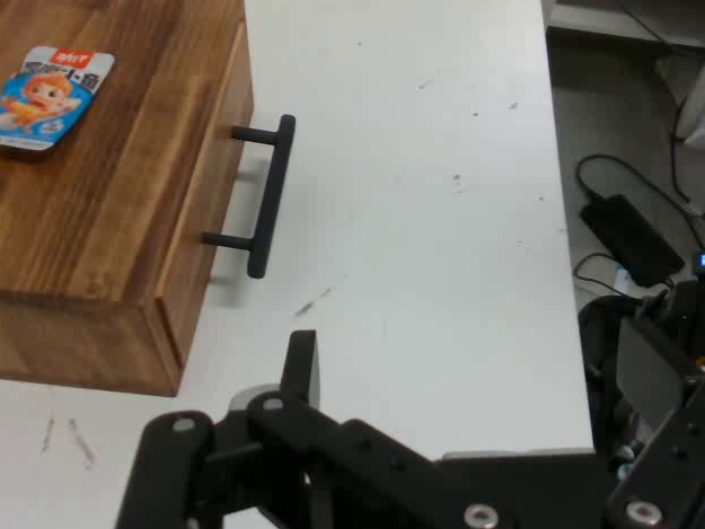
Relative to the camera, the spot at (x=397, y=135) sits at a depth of 71.2 cm.
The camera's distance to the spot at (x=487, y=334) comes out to 57.5 cm.
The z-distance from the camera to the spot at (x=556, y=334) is 58.1 cm.
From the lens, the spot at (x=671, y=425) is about 11.8 cm away.
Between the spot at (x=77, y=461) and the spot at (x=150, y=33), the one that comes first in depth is the spot at (x=77, y=461).
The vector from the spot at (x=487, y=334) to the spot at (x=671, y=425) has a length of 46.2 cm.
